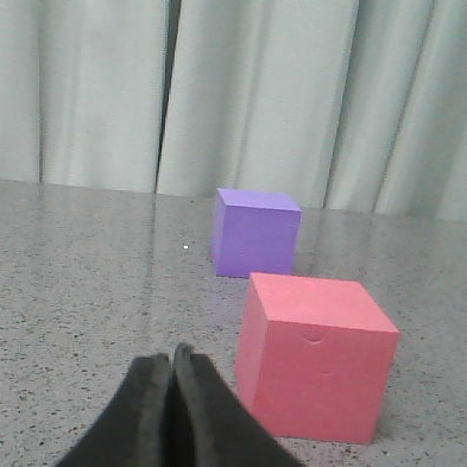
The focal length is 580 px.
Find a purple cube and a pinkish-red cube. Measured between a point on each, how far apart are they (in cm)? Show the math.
Purple cube: at (254, 237), depth ≈ 45.7 cm
Pinkish-red cube: at (317, 339), depth ≈ 26.0 cm
Difference in the image plane ≈ 5.3 cm
Depth difference = 45.7 - 26.0 = 19.7 cm
Total distance = sqrt(difference in the image plane^2 + depth difference^2) = sqrt(5.3^2 + 19.7^2) = 20.4 cm
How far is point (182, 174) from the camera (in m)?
0.712
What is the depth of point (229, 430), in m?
0.085
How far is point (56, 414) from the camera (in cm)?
27.7
